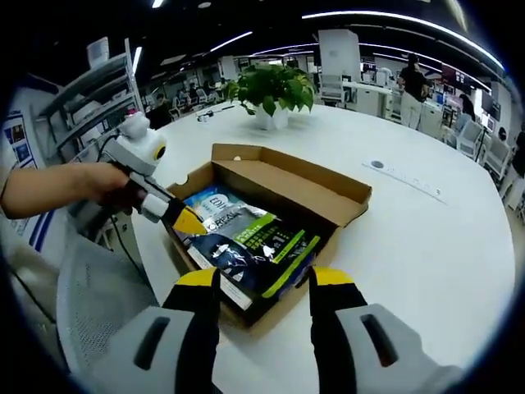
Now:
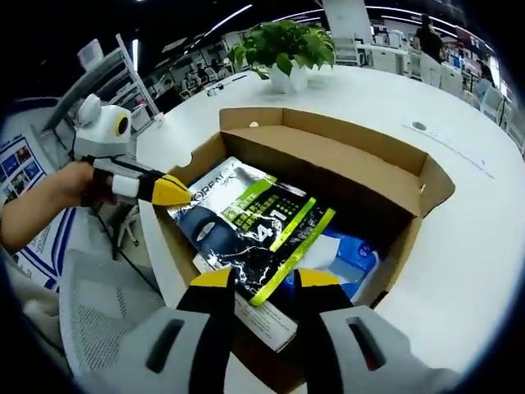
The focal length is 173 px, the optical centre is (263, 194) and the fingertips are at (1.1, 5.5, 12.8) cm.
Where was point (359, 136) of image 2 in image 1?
[319, 174]
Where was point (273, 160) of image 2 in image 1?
[249, 188]
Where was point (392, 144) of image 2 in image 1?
[344, 180]
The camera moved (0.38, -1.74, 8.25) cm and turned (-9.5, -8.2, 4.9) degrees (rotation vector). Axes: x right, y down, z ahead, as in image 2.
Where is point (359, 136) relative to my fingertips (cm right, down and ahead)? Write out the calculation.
Match in image 1: (319, 174)
Lens distortion: too large to triangulate
Estimated depth ~ 23.6 cm
Right of the camera ~ 15.5 cm
Down from the camera ~ -9.2 cm
From the fingertips = (right, down, depth) - fingertips = (15.5, -9.2, 23.6) - (1.1, 5.5, 12.8) = (14.4, -14.7, 10.8) cm
Between the fingers? no
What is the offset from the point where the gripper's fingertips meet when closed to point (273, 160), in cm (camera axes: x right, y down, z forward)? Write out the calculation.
Match in image 1: (249, 188)
Lens distortion: small
Corrected for the turn = (249, 188) rotated by (9.5, 8.2, -4.9) degrees = (272, 159)
Parallax in x = 272 - 273 = -1 px, too small to triangulate
Estimated depth ~ 20.4 cm
Right of the camera = (x - centre x) * depth / focal length = (273 - 263) * 20.4 / 173 = 1.2 cm
Down from the camera = (y - centre y) * depth / focal length = (160 - 194) * 20.4 / 173 = -4.0 cm
From the fingertips = (right, down, depth) - fingertips = (1.2, -4.0, 20.4) - (1.1, 5.5, 12.8) = (0.1, -9.5, 7.6) cm
Between the fingers? no
